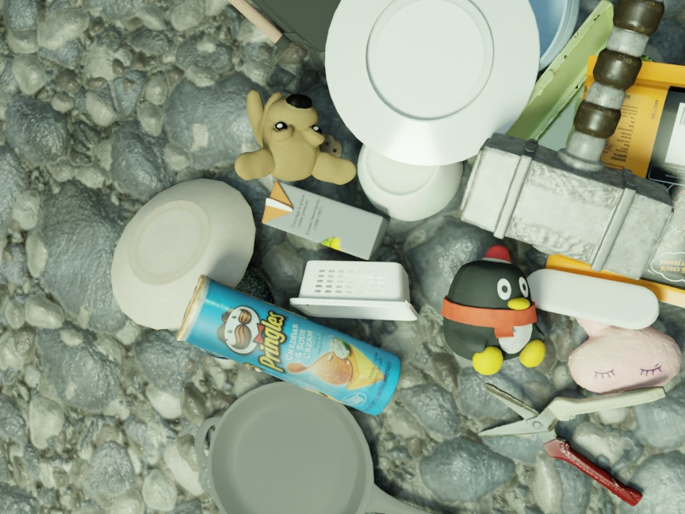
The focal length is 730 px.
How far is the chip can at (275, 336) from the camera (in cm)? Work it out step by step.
Opposite edges: (188, 306), (394, 391)
True span across the line of sight ≈ 23.4 cm
Apparent span = √((394 − 188)² + (391 − 306)²) = 223 px
Depth = focal length × true span ÷ apparent span = 730 × 23.4 ÷ 223 = 76.6 cm
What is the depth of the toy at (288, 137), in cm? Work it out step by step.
Opposite edges: (234, 166), (355, 166)
True span across the line of sight ≈ 13.0 cm
Apparent span = 355 − 234 = 121 px
Depth = focal length × true span ÷ apparent span = 730 × 13.0 ÷ 121 = 78.4 cm
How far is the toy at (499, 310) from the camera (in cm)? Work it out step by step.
Opposite edges: (496, 244), (528, 367)
True span across the line of sight ≈ 12.9 cm
Apparent span = √((528 − 496)² + (367 − 244)²) = 127 px
Depth = focal length × true span ÷ apparent span = 730 × 12.9 ÷ 127 = 74.1 cm
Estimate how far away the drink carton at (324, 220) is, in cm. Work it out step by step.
Opposite edges: (266, 200), (381, 241)
True span across the line of sight ≈ 13.4 cm
Apparent span = √((381 − 266)² + (241 − 200)²) = 122 px
Depth = focal length × true span ÷ apparent span = 730 × 13.4 ÷ 122 = 80.2 cm
